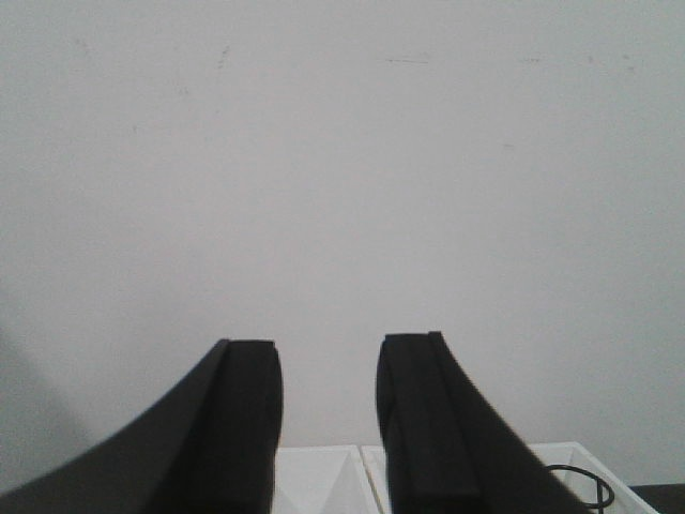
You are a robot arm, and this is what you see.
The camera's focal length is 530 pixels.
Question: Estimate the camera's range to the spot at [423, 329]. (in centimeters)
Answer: It's about 74.6 centimeters away.

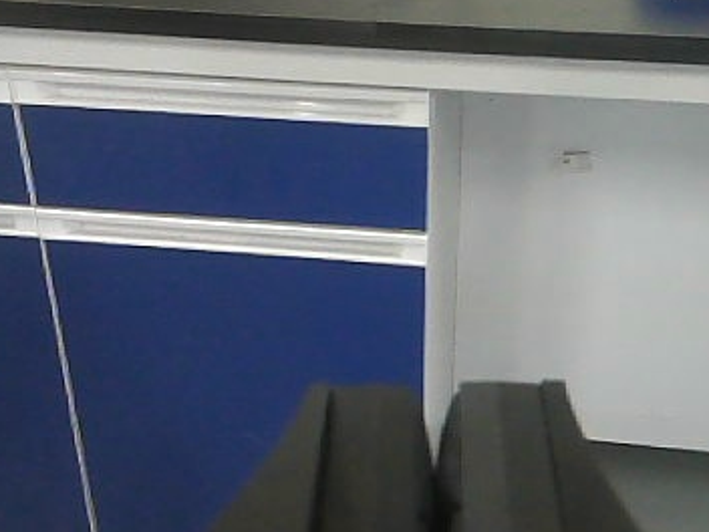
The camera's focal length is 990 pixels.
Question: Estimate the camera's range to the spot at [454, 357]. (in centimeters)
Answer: It's about 137.6 centimeters away.

